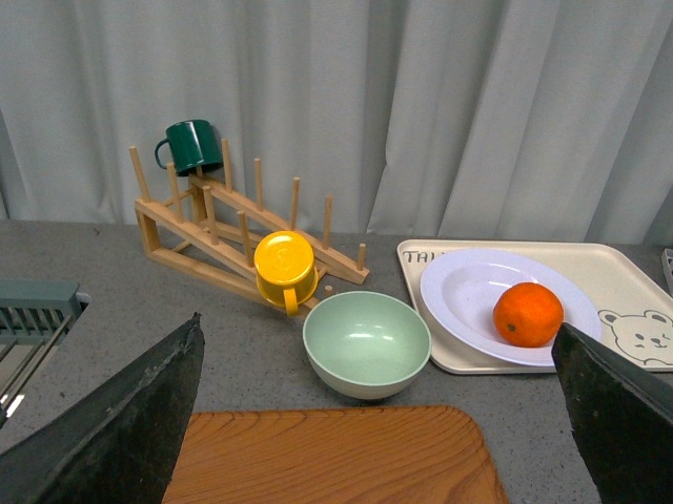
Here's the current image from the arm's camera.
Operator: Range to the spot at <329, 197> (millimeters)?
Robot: About 583 mm from the camera.
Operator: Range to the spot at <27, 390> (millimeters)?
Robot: About 432 mm from the camera.
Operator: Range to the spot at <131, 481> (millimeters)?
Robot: About 71 mm from the camera.
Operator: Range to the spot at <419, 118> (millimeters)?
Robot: About 616 mm from the camera.
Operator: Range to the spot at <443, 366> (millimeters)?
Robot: About 476 mm from the camera.
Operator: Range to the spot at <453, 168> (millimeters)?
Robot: About 683 mm from the camera.
